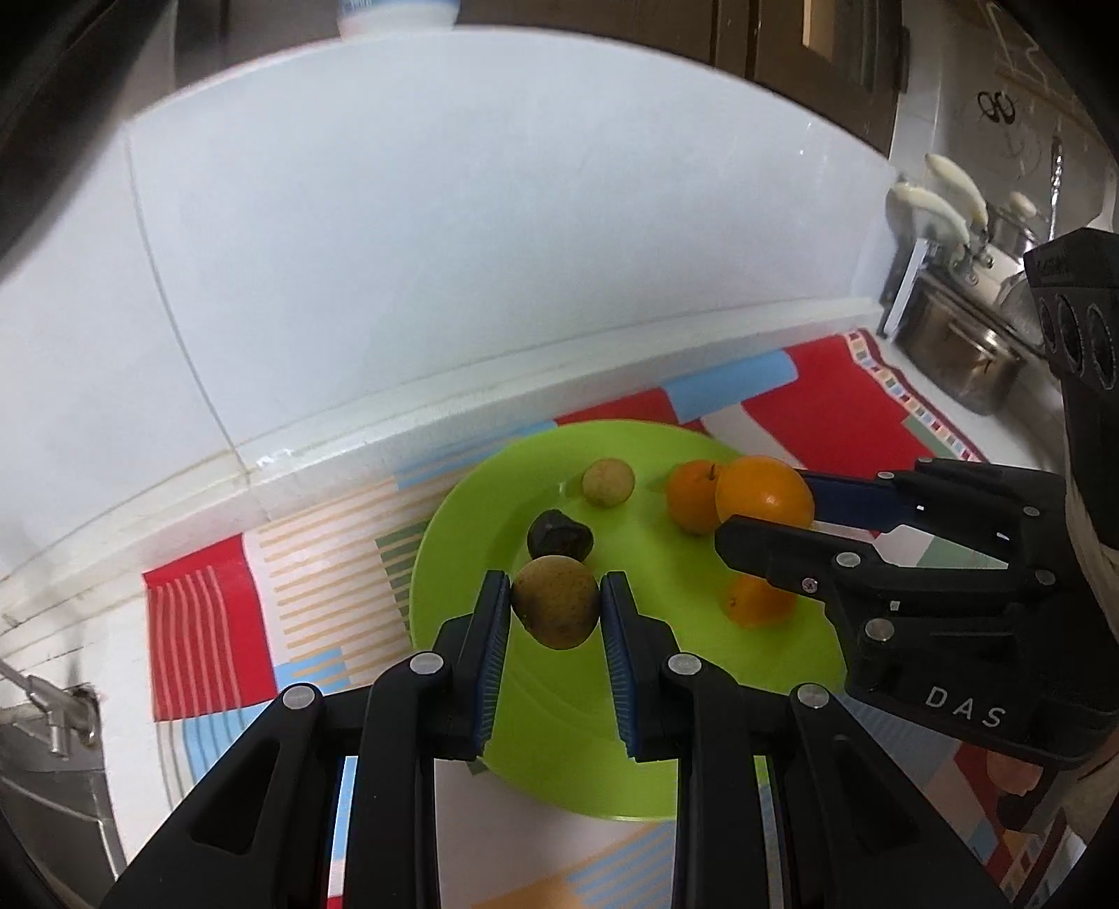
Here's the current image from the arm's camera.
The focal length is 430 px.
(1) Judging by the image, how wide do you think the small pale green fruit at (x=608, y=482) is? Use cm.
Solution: 3.0 cm
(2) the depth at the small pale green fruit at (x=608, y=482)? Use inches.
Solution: 9.0 in
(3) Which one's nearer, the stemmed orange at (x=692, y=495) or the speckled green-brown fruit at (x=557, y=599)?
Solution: The speckled green-brown fruit
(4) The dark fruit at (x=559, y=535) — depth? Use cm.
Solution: 19.8 cm
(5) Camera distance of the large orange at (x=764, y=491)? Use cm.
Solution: 12.6 cm
